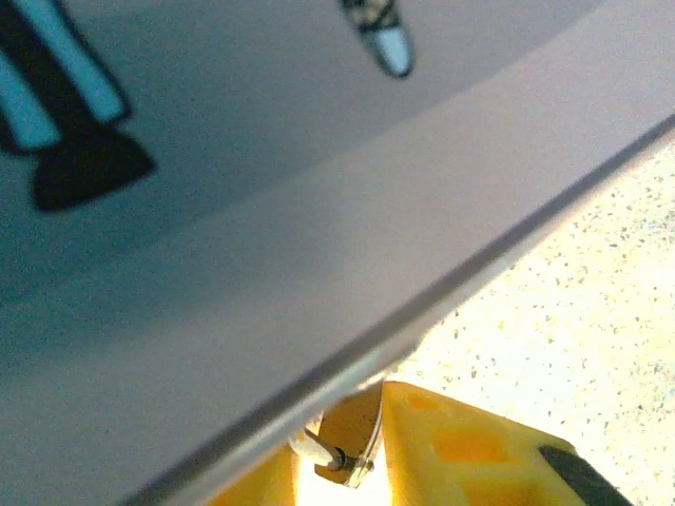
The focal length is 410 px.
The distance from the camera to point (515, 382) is 6 in.
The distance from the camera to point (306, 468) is 5 in.
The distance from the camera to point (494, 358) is 6 in.
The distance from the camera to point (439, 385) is 5 in.
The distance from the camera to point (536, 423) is 6 in.
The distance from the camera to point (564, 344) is 7 in.
